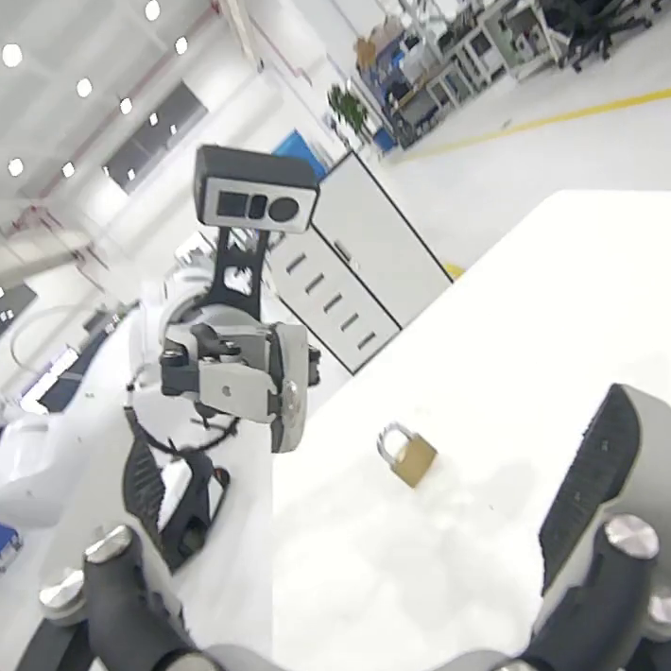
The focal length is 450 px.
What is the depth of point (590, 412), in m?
0.34
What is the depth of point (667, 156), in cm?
191.6
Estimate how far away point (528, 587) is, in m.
0.29
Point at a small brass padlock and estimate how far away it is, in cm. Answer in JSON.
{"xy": [408, 455], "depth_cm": 43.3}
